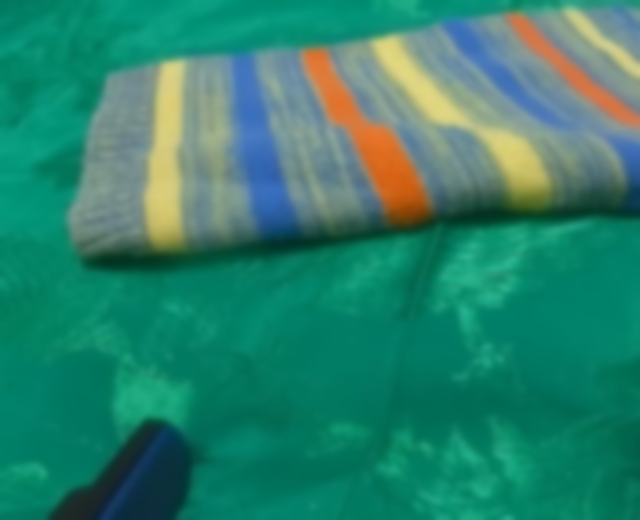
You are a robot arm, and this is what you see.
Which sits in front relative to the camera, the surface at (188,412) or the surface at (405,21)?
The surface at (188,412).
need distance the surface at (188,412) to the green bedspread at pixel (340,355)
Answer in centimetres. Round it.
Approximately 3 centimetres.
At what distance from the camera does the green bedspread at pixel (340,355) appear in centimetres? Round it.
Approximately 11 centimetres.
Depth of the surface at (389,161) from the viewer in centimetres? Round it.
Approximately 13 centimetres.
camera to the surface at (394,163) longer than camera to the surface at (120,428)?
Yes.
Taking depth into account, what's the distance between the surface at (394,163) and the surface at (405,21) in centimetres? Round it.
Approximately 11 centimetres.
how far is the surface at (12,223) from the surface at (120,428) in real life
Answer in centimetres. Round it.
Approximately 8 centimetres.
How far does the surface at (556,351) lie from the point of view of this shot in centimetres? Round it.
Approximately 10 centimetres.
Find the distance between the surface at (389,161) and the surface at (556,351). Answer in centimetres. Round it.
Approximately 6 centimetres.
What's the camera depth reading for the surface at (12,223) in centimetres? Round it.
Approximately 15 centimetres.
